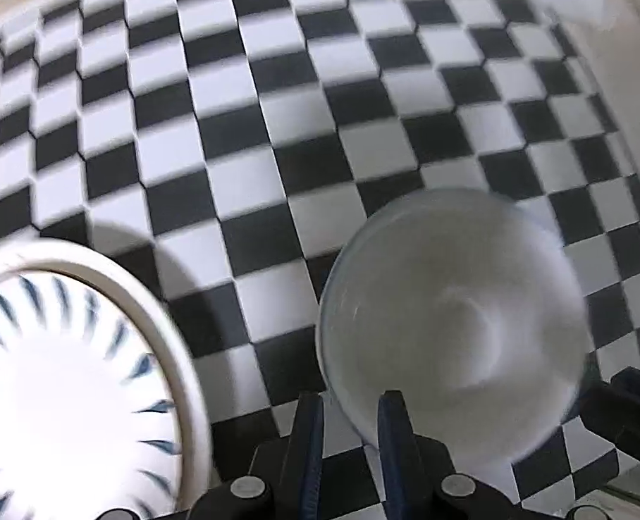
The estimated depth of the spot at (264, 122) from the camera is 0.276 m.
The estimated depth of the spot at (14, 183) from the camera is 0.261 m.
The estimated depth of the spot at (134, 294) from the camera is 0.208 m.
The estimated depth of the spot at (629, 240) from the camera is 0.274 m.
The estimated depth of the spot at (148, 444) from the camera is 0.205 m.
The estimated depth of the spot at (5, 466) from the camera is 0.196 m.
